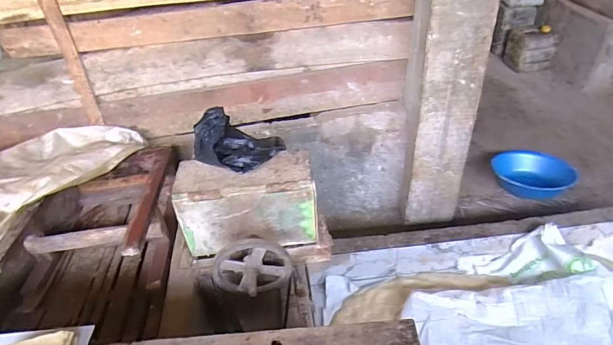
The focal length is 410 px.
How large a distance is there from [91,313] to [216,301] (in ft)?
1.424

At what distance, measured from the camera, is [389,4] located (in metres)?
1.572

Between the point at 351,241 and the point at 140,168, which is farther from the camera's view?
the point at 351,241

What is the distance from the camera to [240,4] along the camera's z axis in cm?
149.7

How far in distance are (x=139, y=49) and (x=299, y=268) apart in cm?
105.1

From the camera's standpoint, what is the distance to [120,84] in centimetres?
161.3

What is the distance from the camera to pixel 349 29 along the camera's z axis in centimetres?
162.4

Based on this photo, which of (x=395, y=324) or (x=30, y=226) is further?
(x=30, y=226)

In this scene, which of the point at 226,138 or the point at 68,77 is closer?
the point at 226,138

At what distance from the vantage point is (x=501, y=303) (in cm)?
154.5

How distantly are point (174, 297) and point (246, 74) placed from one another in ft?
3.096

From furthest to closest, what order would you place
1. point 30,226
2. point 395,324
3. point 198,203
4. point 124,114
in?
1. point 124,114
2. point 30,226
3. point 198,203
4. point 395,324

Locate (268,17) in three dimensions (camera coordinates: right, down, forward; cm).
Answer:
(-14.3, -58.7, 153.5)

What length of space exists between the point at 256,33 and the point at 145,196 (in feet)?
2.438

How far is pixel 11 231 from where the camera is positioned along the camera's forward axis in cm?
122.6

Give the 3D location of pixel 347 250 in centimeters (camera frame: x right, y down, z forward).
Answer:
(17.3, 32.9, 170.4)

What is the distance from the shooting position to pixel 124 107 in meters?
1.653

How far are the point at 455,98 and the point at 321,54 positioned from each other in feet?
1.855

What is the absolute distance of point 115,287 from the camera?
53.03 inches

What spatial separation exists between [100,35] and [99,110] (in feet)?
0.968

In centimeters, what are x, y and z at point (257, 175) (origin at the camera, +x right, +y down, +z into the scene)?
(-11.9, 0.6, 99.5)

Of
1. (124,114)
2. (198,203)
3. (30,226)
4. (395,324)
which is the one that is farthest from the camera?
(124,114)

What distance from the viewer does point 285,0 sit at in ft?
4.936
